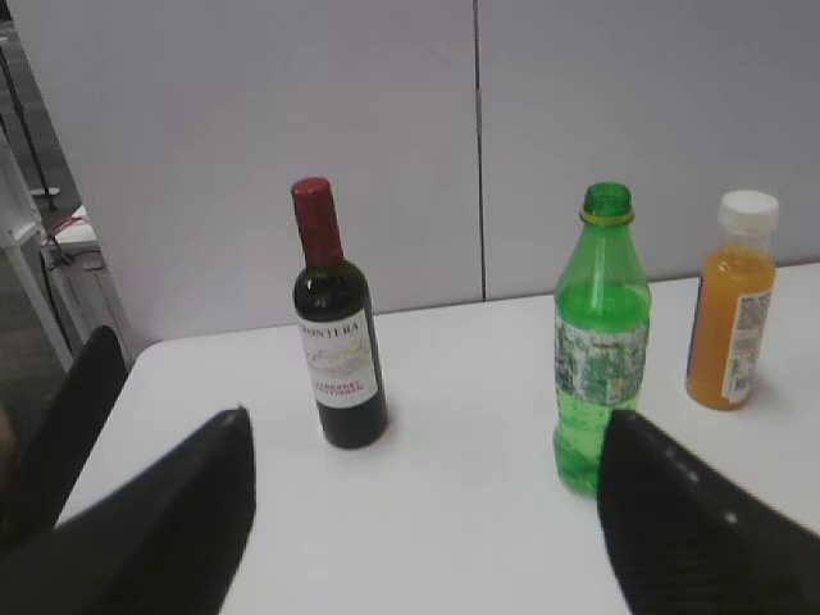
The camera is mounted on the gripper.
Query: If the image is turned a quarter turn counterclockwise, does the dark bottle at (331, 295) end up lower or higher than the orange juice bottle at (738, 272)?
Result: lower
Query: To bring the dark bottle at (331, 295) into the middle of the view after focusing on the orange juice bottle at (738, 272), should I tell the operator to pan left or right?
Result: left
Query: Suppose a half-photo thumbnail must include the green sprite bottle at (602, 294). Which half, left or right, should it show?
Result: right
